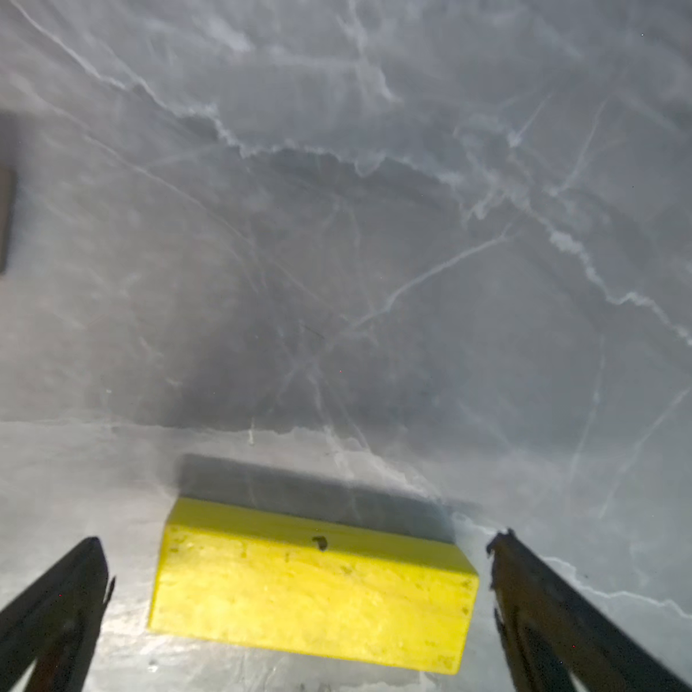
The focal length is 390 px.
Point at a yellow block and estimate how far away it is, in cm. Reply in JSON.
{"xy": [263, 580], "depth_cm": 10.6}
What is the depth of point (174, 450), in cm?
11.8
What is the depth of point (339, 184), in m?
0.117
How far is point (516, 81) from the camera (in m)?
0.120
